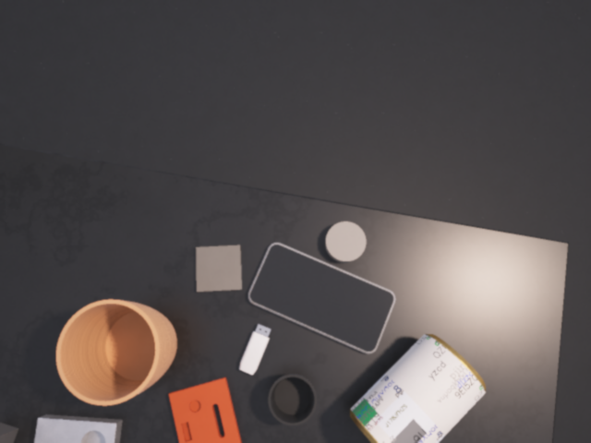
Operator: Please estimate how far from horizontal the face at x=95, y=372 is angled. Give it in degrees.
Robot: about 85°
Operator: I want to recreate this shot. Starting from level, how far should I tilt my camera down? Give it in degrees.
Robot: about 79°
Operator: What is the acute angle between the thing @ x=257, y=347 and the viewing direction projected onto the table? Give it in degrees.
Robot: about 21°
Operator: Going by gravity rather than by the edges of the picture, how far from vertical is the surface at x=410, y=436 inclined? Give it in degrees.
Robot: about 80°
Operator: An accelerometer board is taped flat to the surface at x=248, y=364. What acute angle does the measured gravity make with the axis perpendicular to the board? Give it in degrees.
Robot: about 2°
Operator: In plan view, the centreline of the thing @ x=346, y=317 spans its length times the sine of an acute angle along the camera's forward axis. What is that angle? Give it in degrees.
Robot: about 23°
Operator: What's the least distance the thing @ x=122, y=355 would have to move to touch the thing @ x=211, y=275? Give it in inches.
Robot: about 1.6 in
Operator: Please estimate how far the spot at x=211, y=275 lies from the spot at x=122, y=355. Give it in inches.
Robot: about 4.7 in
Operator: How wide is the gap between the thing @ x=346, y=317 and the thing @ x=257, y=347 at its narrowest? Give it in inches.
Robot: about 0.6 in
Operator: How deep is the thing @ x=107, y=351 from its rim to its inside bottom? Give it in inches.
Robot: about 3.5 in
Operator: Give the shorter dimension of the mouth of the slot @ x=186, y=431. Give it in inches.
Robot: about 0.3 in
